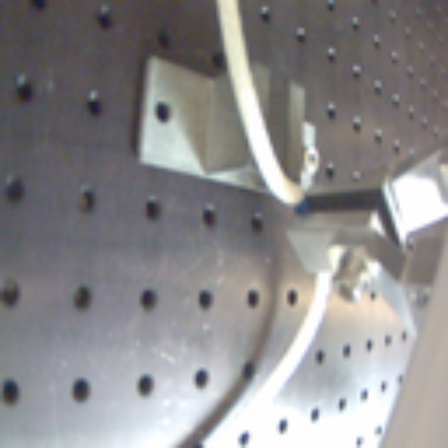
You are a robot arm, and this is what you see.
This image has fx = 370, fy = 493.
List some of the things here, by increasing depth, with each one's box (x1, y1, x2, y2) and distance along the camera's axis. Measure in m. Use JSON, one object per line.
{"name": "white cable", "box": [217, 0, 304, 206], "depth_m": 0.114}
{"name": "metal block", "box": [140, 56, 315, 192], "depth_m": 0.133}
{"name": "white cable", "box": [206, 273, 332, 448], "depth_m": 0.158}

